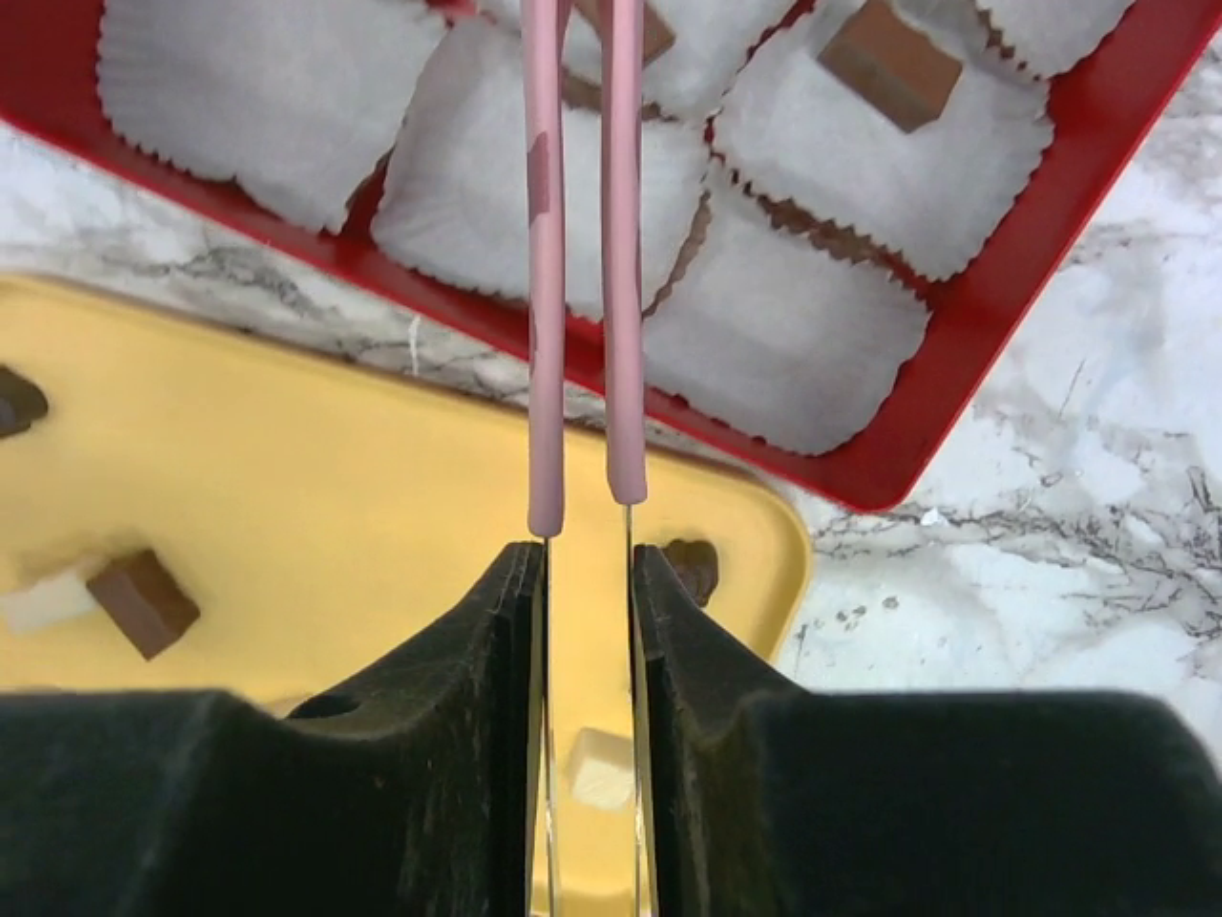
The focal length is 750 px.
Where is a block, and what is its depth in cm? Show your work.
Location: (138, 591)
Edges: (112, 561), (176, 639)
Span in the image = √((176 − 112)² + (639 − 561)²) = 101 px
Physical span ≈ 3.5 cm
Depth = focal length × physical span ÷ span in the image = 750 × 3.5 ÷ 101 = 26.0 cm
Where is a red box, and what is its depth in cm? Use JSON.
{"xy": [1104, 104], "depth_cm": 19.0}
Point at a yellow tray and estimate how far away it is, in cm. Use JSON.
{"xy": [325, 501], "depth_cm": 26.9}
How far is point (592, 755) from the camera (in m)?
0.294
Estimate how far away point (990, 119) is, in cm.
21.8
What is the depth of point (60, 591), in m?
0.260
